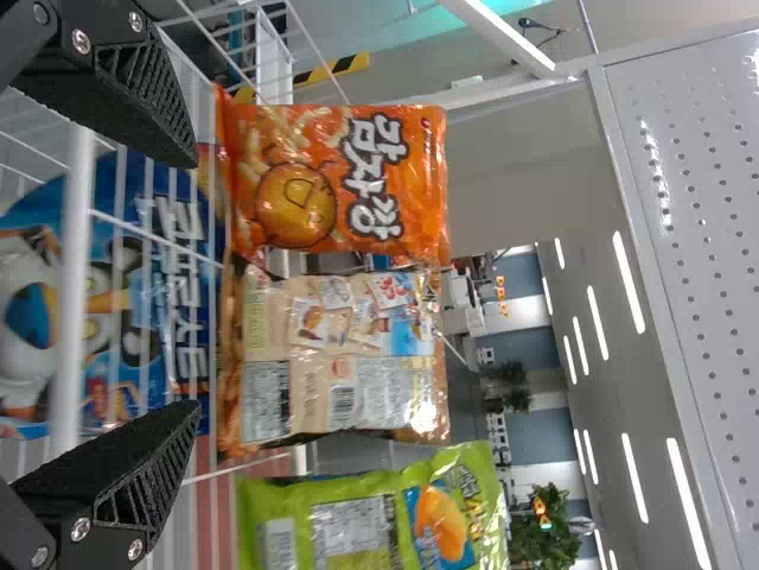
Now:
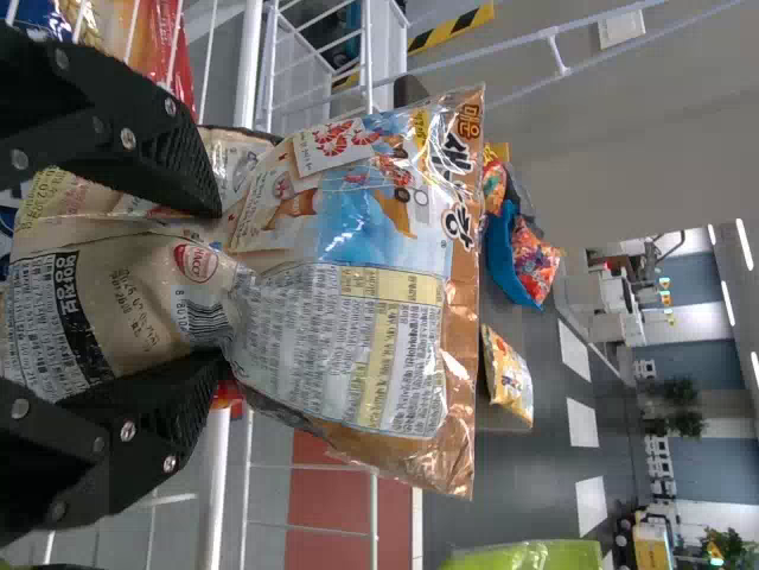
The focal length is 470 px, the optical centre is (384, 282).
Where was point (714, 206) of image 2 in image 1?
[534, 231]
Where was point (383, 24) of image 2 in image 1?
[271, 57]
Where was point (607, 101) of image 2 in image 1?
[460, 151]
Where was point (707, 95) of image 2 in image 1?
[527, 155]
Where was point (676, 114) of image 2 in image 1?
[508, 166]
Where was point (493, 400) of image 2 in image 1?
hidden
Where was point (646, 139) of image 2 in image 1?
[488, 182]
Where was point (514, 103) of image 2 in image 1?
hidden
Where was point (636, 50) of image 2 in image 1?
[479, 114]
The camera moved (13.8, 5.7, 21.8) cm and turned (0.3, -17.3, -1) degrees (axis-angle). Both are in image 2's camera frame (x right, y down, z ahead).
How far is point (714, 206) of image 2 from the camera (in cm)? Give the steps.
In image 1: (534, 231)
Lens distortion: small
Without the rotation = (534, 231) rotated by (-0.3, 17.3, 1) degrees = (714, 230)
Shift in y = 230 − 206 = 24 px
Pixels from centre = 230 − 282 = -52 px
Depth = (focal length × move down − pixels from centre × move ahead) / shift = (470 × 5.7 − (-52) × 21.8) / 24 = (2679 − (-1133.6)) / 24 = 3812.6 / 24 = 158.9 cm
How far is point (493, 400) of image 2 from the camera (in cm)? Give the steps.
In image 1: hidden, so can't triangulate
Depth by eye ≈ 104.9 cm
